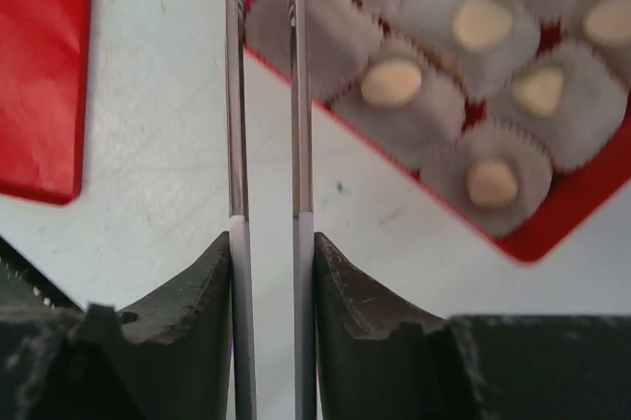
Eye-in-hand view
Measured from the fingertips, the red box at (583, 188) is 23 cm away.
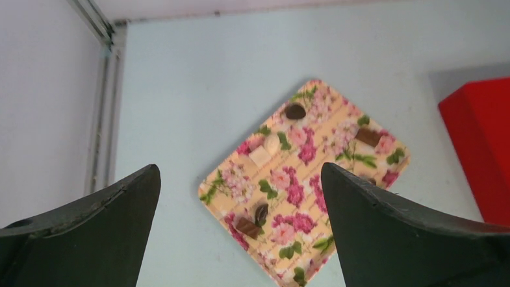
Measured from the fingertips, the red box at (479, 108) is 45 cm away.
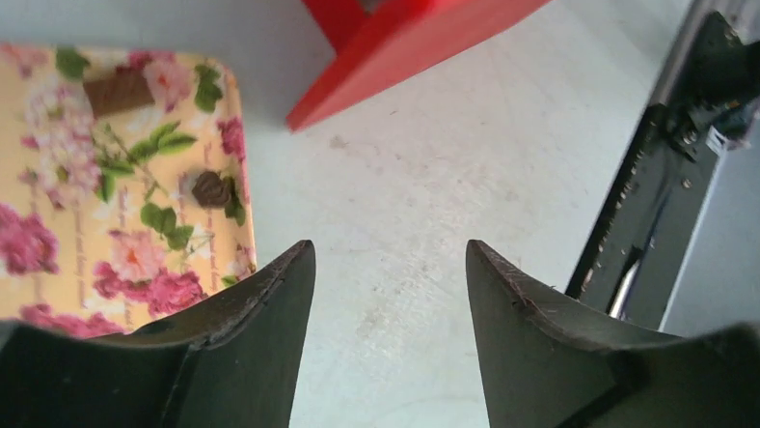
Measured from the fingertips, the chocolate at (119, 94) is 23 cm away.
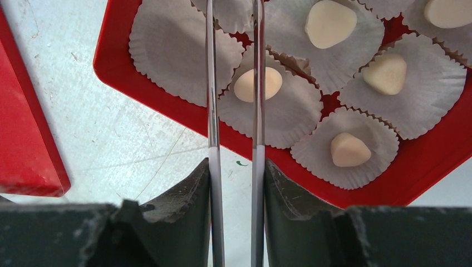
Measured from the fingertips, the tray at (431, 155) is 15 cm away.
